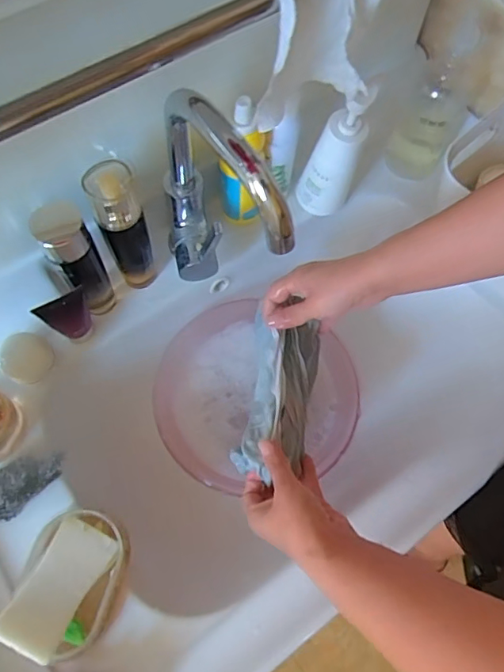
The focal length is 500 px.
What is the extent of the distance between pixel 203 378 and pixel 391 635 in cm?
38.4

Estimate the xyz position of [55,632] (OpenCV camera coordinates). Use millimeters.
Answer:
(-162, 244, 405)

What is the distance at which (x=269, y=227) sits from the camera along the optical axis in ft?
1.35

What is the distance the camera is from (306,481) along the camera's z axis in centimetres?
48.6

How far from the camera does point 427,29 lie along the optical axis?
664 millimetres

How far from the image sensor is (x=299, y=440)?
1.673 feet

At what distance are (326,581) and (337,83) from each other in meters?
0.45

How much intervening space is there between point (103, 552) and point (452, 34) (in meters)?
0.72

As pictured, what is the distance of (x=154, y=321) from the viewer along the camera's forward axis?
0.59 metres

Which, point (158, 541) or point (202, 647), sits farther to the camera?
point (158, 541)

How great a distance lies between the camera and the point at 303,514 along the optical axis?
39.6cm

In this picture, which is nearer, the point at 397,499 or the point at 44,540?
the point at 44,540

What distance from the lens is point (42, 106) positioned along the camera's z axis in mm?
331

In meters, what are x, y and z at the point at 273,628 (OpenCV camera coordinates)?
(0.019, 0.266, 0.449)

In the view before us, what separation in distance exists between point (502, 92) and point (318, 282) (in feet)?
1.29

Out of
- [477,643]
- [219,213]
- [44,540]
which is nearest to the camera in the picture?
[477,643]

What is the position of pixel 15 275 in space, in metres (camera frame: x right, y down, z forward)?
(-0.243, -0.062, 0.516)

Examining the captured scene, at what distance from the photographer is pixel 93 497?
2.016 ft

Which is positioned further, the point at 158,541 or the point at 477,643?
the point at 158,541

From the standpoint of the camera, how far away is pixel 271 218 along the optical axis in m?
0.41

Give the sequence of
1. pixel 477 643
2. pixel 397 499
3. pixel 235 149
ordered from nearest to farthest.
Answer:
1. pixel 477 643
2. pixel 235 149
3. pixel 397 499

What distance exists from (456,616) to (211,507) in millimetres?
410

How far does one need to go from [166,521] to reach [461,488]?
0.36 meters
